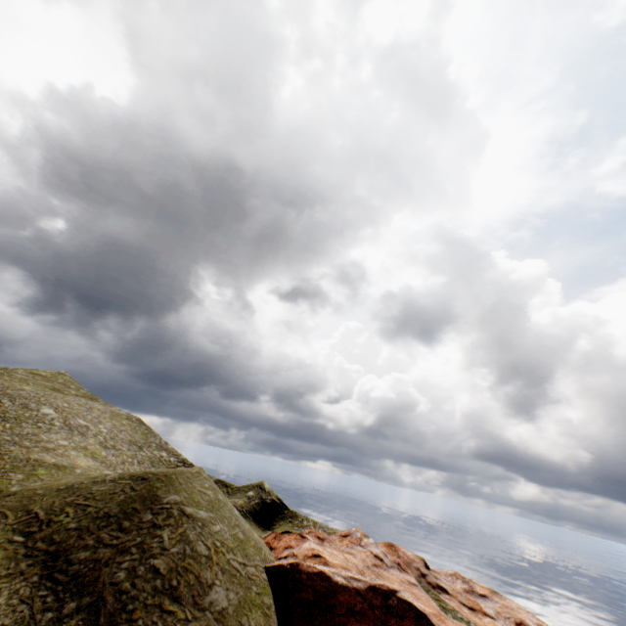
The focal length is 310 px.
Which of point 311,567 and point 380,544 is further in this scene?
point 380,544

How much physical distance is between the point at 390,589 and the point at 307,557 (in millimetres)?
6492

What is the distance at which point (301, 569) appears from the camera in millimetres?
22578

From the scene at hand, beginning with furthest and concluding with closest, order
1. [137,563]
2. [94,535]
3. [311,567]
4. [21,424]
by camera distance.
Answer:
[21,424]
[311,567]
[94,535]
[137,563]

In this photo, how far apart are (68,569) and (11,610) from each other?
247 centimetres

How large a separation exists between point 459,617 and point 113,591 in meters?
33.3

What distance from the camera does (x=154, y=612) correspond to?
629 inches

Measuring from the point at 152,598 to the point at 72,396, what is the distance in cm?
5649

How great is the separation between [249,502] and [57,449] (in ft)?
76.1

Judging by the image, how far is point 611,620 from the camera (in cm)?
7769

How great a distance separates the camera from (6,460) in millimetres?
28125

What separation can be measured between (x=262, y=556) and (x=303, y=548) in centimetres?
393

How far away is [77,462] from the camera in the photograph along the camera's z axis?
3281 cm

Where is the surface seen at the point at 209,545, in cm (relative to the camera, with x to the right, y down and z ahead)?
(-682, 1534, 2067)

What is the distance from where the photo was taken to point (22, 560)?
1686 cm

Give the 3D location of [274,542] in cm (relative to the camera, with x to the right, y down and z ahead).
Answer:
(-346, 2053, 2802)

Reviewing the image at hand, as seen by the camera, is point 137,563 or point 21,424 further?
point 21,424

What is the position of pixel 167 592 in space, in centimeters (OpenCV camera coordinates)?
(-795, 1528, 1712)

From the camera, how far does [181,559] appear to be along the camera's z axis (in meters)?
18.8

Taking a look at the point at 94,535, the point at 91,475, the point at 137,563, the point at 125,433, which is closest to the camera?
the point at 137,563

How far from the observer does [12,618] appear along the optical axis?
46.7 ft

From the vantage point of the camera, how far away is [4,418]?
3622cm
